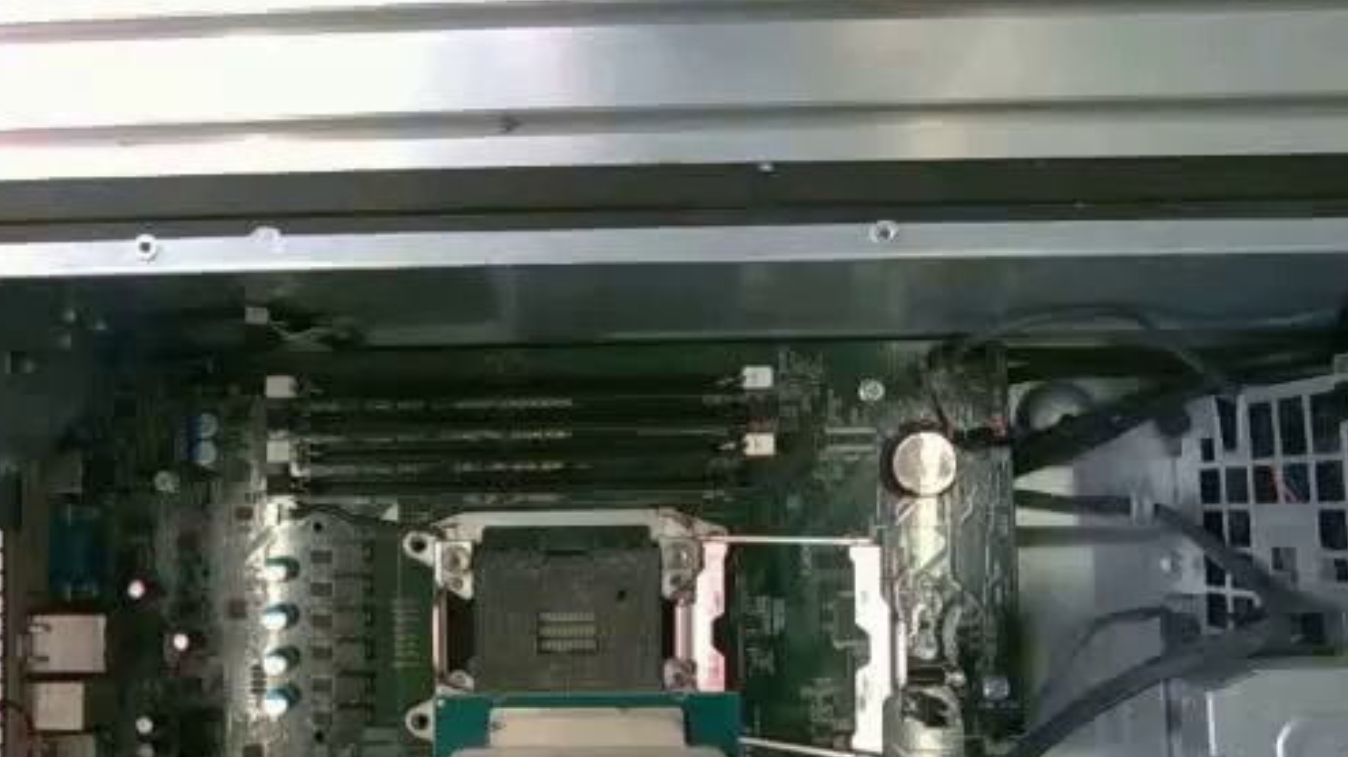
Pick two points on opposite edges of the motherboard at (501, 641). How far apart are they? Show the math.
Real span ≈ 28.2 cm
Opposite edges: (104, 644), (1011, 638)
Apparent span = √((1011 - 104)² + (644 - 638)²) = 907 px
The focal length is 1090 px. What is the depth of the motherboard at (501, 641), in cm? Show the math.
Depth = focal length × real span / apparent span = 1090 × 28.2 / 907 = 33.9 cm
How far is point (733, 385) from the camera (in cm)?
34.0
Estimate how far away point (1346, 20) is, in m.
0.362
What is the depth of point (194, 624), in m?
0.344
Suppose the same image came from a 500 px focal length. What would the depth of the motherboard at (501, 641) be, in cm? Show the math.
Depth = focal length × real span / apparent span = 500 × 28.2 / 907 = 15.5 cm
